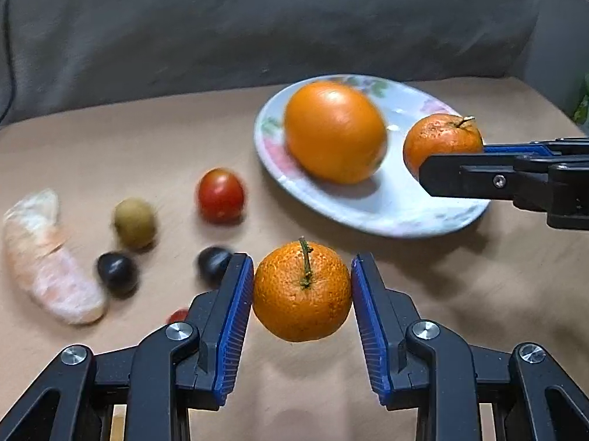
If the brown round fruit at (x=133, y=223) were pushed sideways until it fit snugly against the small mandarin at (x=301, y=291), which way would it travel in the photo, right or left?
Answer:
right
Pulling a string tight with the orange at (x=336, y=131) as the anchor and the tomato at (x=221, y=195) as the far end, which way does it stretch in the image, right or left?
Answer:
left
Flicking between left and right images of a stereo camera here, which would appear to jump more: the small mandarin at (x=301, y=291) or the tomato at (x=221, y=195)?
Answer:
the small mandarin
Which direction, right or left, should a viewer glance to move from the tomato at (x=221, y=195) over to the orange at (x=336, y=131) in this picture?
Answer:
right
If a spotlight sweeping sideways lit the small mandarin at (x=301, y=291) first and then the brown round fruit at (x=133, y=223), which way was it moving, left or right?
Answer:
left
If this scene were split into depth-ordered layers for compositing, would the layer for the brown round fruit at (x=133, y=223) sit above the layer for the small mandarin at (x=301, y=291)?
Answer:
no
